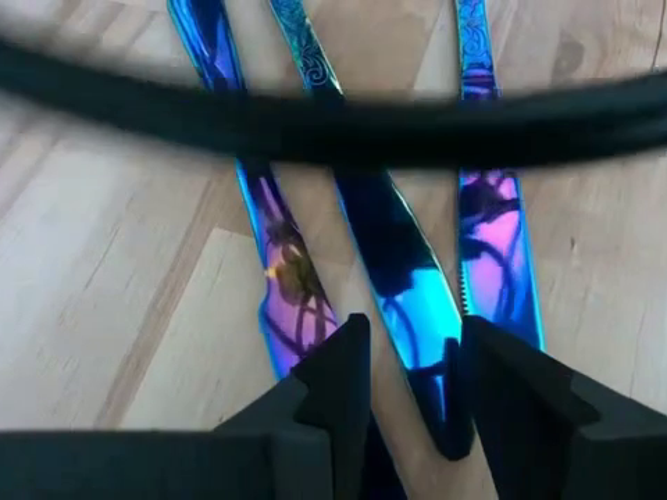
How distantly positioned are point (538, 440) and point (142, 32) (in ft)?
0.59

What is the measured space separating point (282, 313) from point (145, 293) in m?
0.04

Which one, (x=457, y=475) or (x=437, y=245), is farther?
(x=437, y=245)

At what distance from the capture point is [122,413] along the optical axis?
121 millimetres

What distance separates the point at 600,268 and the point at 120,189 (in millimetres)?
146

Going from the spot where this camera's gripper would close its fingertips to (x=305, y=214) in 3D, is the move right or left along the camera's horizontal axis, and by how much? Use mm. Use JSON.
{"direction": "left", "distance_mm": 28}

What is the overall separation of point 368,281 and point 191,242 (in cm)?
5.4

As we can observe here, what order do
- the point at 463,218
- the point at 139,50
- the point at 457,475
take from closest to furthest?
1. the point at 457,475
2. the point at 463,218
3. the point at 139,50

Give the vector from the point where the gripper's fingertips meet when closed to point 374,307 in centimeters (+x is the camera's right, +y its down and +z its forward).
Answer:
(-0.8, -0.3, 1.7)

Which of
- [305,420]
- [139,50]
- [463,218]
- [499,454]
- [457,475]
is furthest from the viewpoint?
[139,50]

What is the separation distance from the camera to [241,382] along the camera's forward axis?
4.76 inches

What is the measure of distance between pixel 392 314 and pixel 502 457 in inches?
1.88

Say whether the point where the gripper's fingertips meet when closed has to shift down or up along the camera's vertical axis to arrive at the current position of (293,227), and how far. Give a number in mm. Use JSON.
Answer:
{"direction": "up", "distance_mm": 26}

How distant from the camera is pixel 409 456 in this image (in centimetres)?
11.0

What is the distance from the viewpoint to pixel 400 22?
0.531ft

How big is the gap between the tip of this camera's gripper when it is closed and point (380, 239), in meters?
0.03

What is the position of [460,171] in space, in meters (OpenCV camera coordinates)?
(0.039, -0.024, 0.136)

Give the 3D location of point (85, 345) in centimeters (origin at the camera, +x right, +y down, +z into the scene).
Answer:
(-6.7, 2.6, 12.8)

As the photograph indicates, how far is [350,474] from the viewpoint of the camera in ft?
0.24

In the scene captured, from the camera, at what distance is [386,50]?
0.16m

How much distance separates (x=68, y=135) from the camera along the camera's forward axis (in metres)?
0.15

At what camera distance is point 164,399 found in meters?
0.12

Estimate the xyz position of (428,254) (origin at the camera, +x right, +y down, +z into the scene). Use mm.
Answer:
(27, 1, 124)

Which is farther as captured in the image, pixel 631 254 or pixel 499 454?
pixel 631 254

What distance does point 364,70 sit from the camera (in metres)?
0.15

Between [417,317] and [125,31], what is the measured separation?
147 mm

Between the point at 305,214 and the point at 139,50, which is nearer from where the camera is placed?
the point at 305,214
